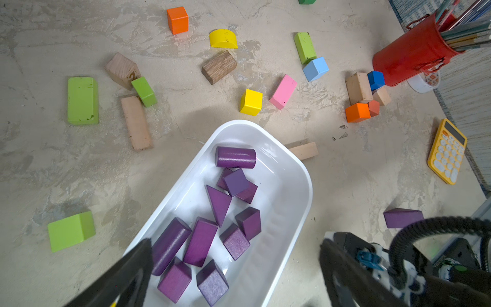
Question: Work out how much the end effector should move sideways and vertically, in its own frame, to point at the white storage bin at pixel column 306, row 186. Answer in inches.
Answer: right 3.8, down 2.6

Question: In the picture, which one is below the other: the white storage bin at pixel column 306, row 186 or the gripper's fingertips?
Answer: the gripper's fingertips

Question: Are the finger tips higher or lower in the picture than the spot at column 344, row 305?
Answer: higher

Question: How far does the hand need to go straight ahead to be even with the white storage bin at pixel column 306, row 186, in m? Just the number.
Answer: 0.131

